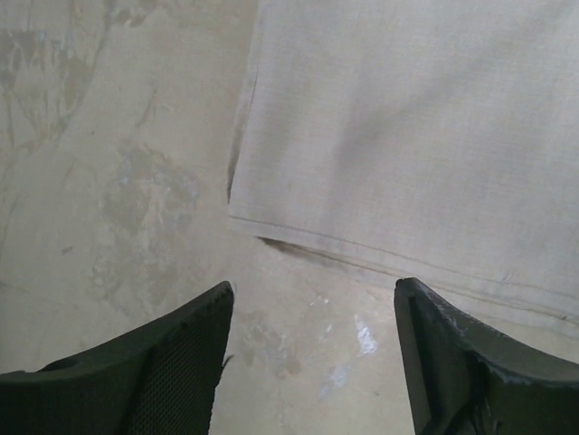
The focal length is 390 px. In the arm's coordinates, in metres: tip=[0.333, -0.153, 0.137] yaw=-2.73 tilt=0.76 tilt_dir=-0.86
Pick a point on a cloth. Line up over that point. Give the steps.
Cloth: pixel (453, 126)
Going straight down, the gripper lands at: (377, 238)
Error right in the image ≈ 0.048 m
Error up in the image ≈ 0.074 m
Image right, in the arm's axes = (cos(yaw), sin(yaw)) = (cos(-2.73), sin(-2.73)) = (-0.916, -0.400)
Image up, in the arm's axes = (-sin(yaw), cos(yaw)) = (0.400, -0.916)
Move = error right × image right + error up × image up = 0.048 × (-0.916, -0.400) + 0.074 × (0.400, -0.916) = (-0.014, -0.087) m
Goal = tip + move = (0.333, -0.153) + (-0.014, -0.087) = (0.319, -0.240) m
Length of the move = √((-0.014)² + (-0.087)²) = 0.088 m
Lined up before the move (within 0.02 m)? 0.088 ≥ 0.02, so no
